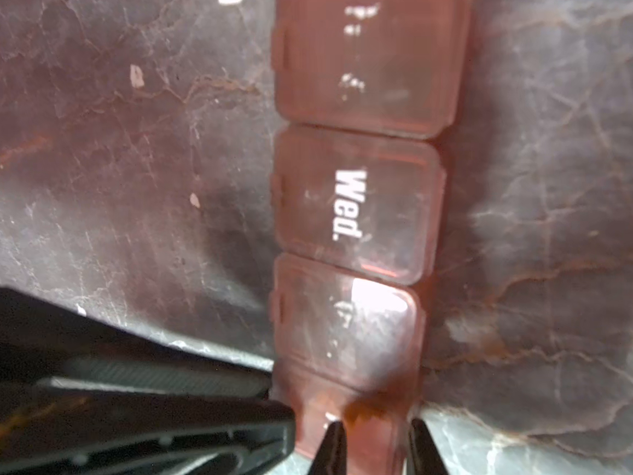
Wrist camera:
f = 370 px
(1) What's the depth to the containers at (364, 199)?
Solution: Roughly 0.078 m
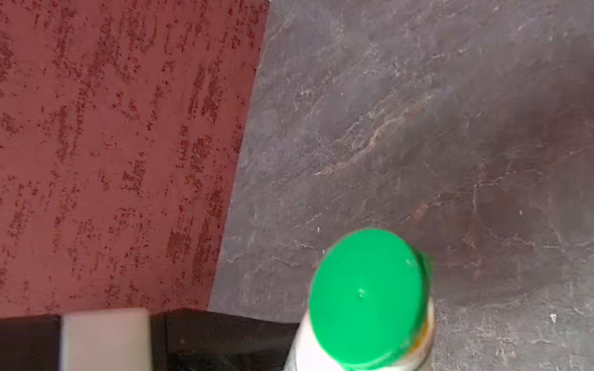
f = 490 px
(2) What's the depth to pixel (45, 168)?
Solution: Roughly 0.726 m
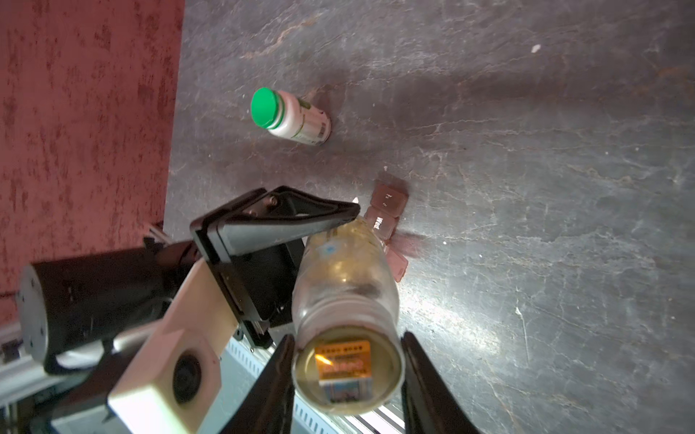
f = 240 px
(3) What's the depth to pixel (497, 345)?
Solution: Roughly 0.267 m
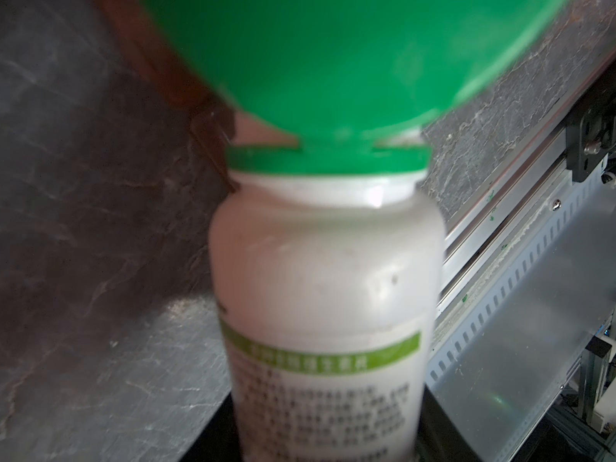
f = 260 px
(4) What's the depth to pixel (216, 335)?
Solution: Roughly 0.128 m
